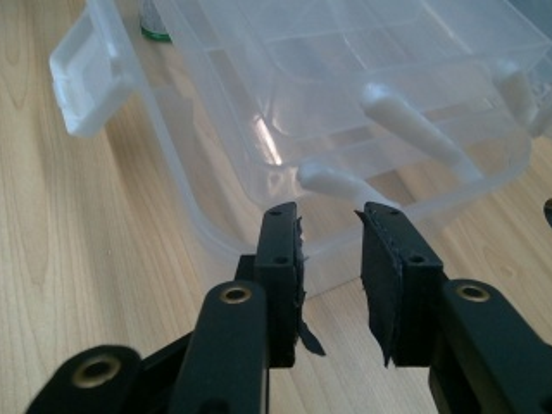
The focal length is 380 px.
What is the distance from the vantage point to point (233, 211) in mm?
264

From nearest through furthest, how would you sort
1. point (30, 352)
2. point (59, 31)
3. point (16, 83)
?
point (30, 352) < point (16, 83) < point (59, 31)

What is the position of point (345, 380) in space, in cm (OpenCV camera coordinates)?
(4.1, 10.1, 21.6)

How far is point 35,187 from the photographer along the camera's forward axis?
0.252 m

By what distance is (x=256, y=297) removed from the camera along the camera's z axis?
0.228 ft

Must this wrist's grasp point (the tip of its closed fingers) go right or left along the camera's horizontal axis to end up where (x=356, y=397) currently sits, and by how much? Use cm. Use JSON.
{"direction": "right", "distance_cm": 3.0}

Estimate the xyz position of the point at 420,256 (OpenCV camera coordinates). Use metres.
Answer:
(0.030, 0.010, 0.076)

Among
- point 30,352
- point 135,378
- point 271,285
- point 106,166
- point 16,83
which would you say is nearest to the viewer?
point 135,378

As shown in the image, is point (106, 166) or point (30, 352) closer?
point (30, 352)

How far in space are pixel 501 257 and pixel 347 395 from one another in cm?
16.4

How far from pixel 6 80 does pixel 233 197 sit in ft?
0.646

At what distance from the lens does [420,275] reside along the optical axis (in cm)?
7.2

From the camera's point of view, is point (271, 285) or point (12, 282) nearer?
point (271, 285)

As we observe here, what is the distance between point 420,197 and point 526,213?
10.1cm

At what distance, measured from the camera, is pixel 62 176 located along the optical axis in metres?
0.259

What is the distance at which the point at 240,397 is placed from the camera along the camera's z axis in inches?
1.93

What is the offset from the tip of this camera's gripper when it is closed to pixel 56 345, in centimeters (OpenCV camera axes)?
(-13.2, 6.7, 9.4)

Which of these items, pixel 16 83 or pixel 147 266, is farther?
pixel 16 83

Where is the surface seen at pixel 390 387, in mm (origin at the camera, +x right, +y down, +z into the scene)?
(68, 107, 217)

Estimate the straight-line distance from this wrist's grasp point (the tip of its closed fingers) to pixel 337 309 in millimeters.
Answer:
141

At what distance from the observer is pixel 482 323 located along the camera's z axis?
58 millimetres

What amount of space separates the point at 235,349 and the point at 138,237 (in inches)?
8.03

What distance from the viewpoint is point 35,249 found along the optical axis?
231 mm

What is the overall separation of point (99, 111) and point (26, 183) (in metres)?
0.090

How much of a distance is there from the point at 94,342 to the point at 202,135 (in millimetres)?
161

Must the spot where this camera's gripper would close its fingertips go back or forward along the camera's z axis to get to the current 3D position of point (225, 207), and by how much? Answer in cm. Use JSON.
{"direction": "forward", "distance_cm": 15.3}

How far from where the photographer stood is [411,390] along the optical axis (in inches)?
8.56
